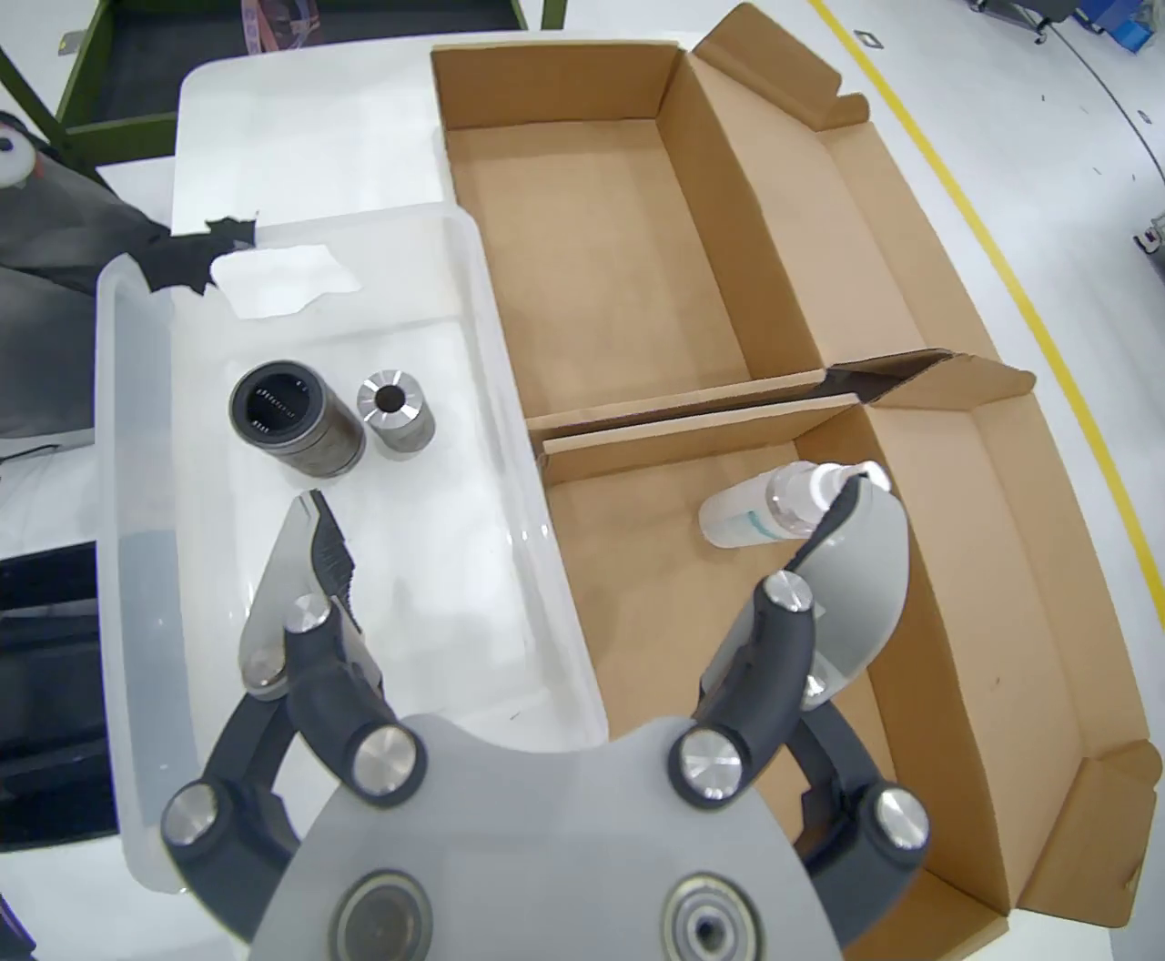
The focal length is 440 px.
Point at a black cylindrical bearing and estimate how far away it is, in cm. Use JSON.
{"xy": [285, 409], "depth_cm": 26.4}
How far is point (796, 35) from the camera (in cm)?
154.2
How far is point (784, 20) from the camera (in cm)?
155.9
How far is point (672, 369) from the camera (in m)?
0.342
